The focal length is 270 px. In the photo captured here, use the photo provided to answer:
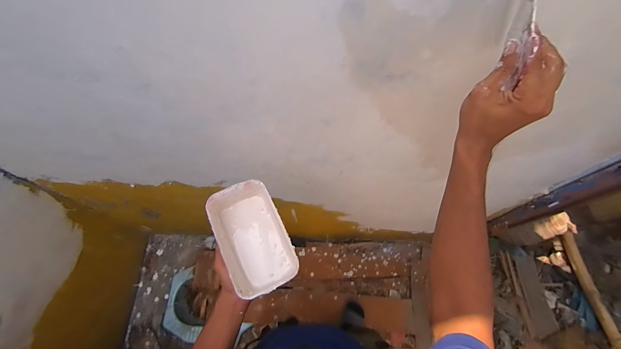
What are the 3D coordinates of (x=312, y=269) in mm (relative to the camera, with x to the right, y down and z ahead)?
(10, 519, 1449)

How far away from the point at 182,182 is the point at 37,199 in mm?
468

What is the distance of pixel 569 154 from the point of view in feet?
2.097

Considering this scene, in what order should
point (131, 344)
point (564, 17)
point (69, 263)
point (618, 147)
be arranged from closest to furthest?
point (564, 17)
point (618, 147)
point (69, 263)
point (131, 344)

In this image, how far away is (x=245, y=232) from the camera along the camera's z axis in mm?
516

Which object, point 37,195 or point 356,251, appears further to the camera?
point 356,251

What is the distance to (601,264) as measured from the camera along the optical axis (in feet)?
5.137

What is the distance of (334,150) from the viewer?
634 millimetres

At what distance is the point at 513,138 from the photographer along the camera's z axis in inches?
24.21

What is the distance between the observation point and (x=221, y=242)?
0.450 meters

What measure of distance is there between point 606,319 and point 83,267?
2533mm

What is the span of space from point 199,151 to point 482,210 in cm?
57.5

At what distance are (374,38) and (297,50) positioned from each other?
106mm

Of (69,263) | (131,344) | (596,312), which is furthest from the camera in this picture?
(596,312)

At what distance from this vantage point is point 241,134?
0.556 m

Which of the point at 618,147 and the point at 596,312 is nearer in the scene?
the point at 618,147

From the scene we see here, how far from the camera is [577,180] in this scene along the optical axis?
0.742 m

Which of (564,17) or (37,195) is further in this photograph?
(37,195)

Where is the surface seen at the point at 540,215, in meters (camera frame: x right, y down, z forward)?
(0.755, 0.133, 0.876)

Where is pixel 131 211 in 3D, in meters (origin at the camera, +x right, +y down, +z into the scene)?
(-0.768, 0.157, 1.144)

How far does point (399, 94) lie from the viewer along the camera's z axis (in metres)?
0.462

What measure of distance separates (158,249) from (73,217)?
1.713ft

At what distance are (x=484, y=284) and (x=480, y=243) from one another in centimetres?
4.9
